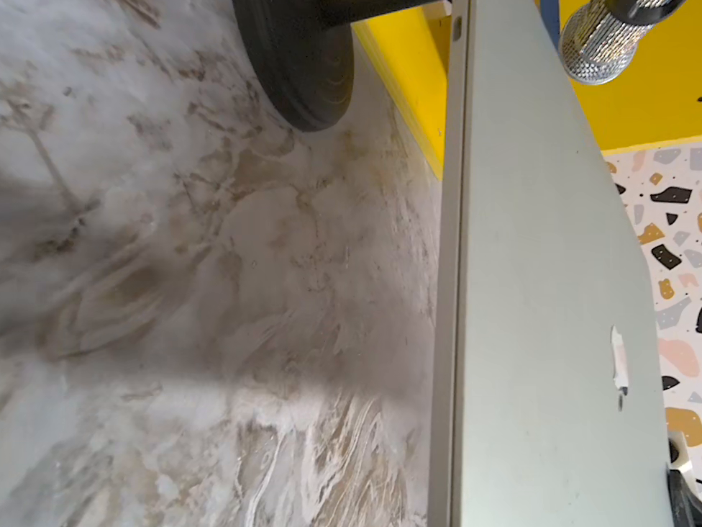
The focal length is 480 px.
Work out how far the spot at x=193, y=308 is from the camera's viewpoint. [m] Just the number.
0.197

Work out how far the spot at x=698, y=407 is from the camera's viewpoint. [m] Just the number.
0.678

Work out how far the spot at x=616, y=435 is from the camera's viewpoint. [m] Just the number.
0.199

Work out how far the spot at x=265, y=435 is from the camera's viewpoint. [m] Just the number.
0.229

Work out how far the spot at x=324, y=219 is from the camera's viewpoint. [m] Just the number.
0.306

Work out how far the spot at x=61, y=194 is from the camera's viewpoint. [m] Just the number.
0.153

